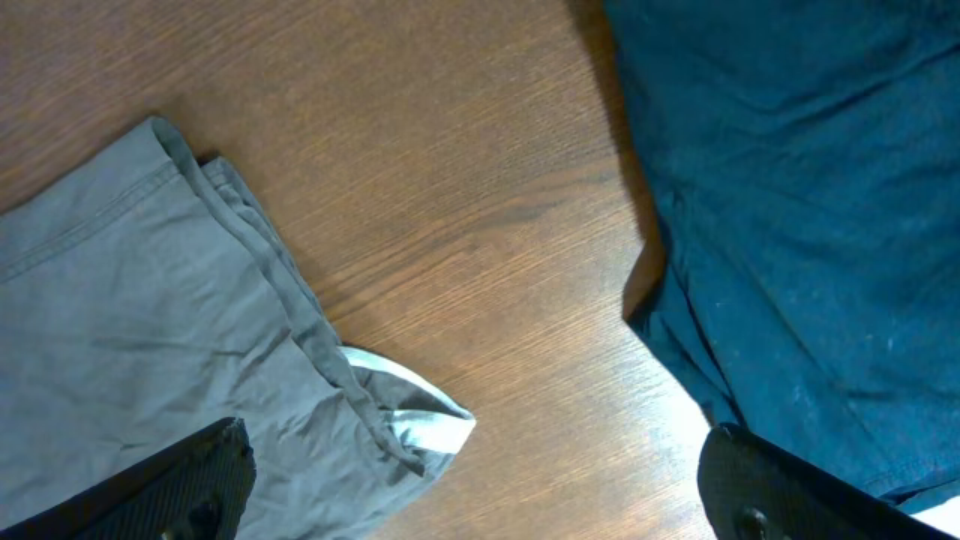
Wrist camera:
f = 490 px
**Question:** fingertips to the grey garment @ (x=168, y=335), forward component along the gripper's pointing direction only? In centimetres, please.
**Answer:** 20.9

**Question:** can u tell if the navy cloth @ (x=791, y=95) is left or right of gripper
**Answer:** right

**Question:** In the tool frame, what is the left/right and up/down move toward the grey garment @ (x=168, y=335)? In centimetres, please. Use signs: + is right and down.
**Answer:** (-21.2, 10.8)

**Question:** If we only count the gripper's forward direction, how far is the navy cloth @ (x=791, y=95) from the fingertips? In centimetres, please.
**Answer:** 20.9

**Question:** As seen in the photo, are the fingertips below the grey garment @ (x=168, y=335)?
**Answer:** yes

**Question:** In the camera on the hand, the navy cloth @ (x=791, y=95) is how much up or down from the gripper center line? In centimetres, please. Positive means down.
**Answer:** -4.8

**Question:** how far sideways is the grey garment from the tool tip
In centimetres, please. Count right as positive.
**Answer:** -21.2

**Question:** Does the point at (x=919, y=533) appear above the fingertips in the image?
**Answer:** no

